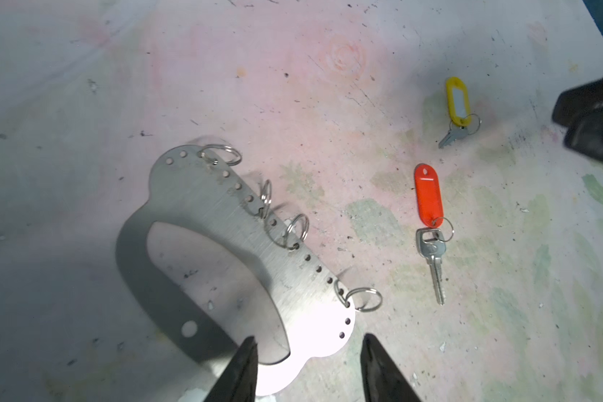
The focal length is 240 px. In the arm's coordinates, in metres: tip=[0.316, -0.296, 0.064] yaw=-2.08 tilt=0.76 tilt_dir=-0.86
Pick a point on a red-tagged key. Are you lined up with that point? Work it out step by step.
Red-tagged key: at (430, 202)
Going straight down, the gripper lands at: (277, 319)
Gap right in the image ~ 0.119 m
Gap up in the image ~ 0.073 m
Image right, in the arm's axes = (cos(yaw), sin(yaw)) = (cos(-2.08), sin(-2.08)) = (-0.487, -0.873)
Image up, in the arm's axes = (-sin(yaw), cos(yaw)) = (0.873, -0.487)
Move = gap right * image right + gap up * image up = 0.119 * (-0.487, -0.873) + 0.073 * (0.873, -0.487) = (0.006, -0.139) m
New position = tip + move = (0.316, -0.296) + (0.006, -0.139) = (0.322, -0.435) m
Length of the move = sqrt(0.006**2 + (-0.139)**2) = 0.139 m
Lined up (within 0.02 m)? 0.139 >= 0.02, so no
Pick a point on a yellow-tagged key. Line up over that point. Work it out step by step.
Yellow-tagged key: at (458, 101)
Going straight down, the gripper lands at: (277, 319)
Gap right in the image ~ 0.167 m
Gap up in the image ~ 0.167 m
Image right, in the arm's axes = (cos(yaw), sin(yaw)) = (cos(-2.08), sin(-2.08)) = (-0.487, -0.873)
Image up, in the arm's axes = (-sin(yaw), cos(yaw)) = (0.873, -0.487)
Move = gap right * image right + gap up * image up = 0.167 * (-0.487, -0.873) + 0.167 * (0.873, -0.487) = (0.064, -0.227) m
New position = tip + move = (0.316, -0.296) + (0.064, -0.227) = (0.380, -0.523) m
Length of the move = sqrt(0.064**2 + (-0.227)**2) = 0.236 m
Lined up before moving (within 0.02 m)? 0.236 >= 0.02, so no
